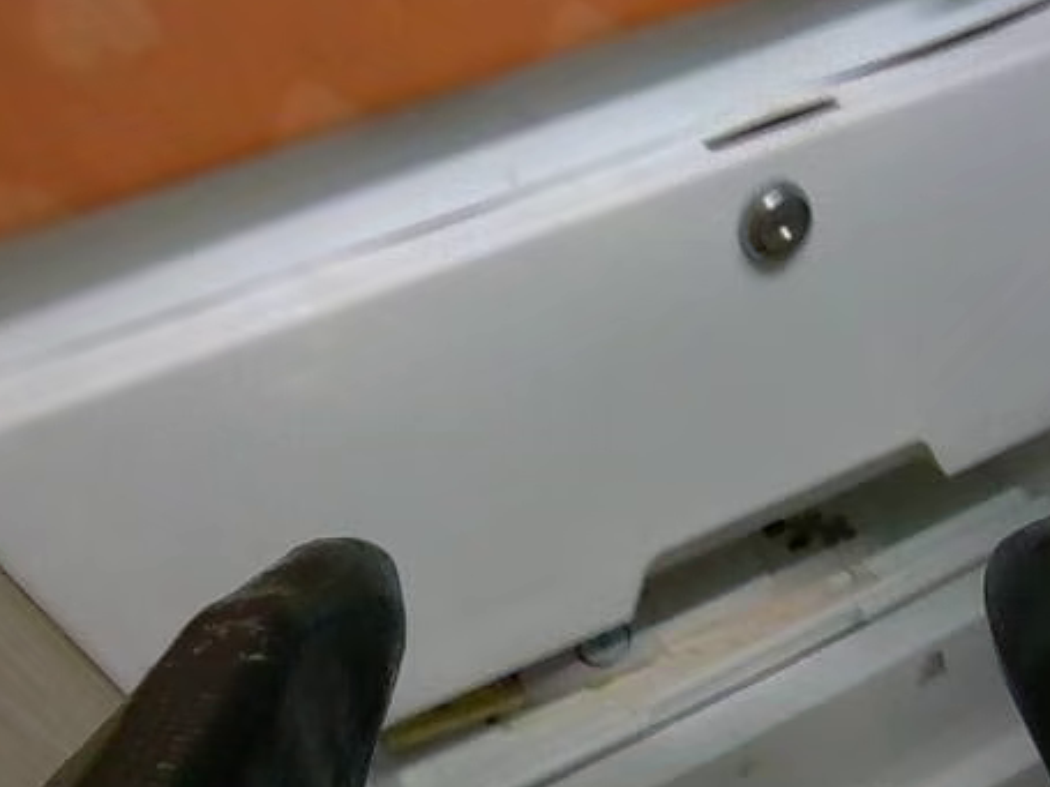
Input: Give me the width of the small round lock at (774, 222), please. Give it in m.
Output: about 0.021 m
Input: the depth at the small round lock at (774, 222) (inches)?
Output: about 9.4 in
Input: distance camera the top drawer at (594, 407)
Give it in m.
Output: about 0.254 m
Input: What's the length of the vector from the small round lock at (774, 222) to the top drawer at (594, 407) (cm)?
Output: about 6.7 cm
